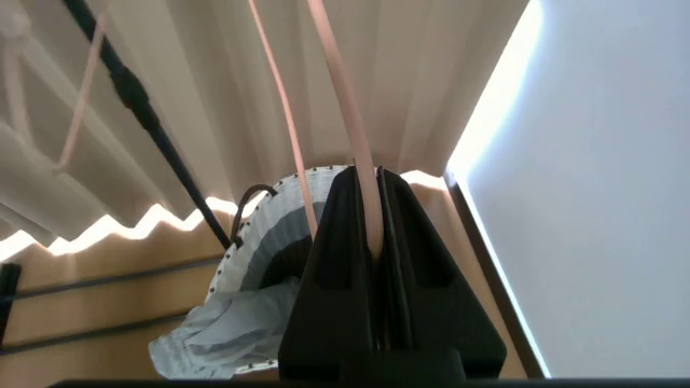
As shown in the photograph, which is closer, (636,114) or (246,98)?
(636,114)

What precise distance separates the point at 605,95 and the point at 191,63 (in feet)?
2.699

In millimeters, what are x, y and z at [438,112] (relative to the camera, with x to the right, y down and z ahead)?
(279, -244, 1040)

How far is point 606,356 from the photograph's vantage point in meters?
0.735

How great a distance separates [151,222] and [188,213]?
116mm

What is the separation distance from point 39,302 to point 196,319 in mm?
761

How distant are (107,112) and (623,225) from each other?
43.30 inches

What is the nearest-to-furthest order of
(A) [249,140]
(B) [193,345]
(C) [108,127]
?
(B) [193,345], (C) [108,127], (A) [249,140]

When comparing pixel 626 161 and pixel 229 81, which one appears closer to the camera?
pixel 626 161

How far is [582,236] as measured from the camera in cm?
74.6

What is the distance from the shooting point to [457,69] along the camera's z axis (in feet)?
2.894

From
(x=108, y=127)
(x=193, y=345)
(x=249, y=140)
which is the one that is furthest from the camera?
(x=249, y=140)

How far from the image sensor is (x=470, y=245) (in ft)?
3.883

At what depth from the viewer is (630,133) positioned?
0.606 metres

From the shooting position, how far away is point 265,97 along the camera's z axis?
92.0 centimetres

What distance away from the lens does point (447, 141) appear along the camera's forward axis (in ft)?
3.645

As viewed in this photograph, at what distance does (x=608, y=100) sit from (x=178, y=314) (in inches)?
45.18

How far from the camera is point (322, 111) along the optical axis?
979 millimetres

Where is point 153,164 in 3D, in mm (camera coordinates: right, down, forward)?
(-537, -87, 988)

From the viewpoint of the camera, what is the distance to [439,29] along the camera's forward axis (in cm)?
79.3

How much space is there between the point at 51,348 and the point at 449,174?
1318mm

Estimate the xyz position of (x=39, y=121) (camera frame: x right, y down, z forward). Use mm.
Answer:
(-659, -161, 751)

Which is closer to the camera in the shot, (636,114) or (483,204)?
(636,114)
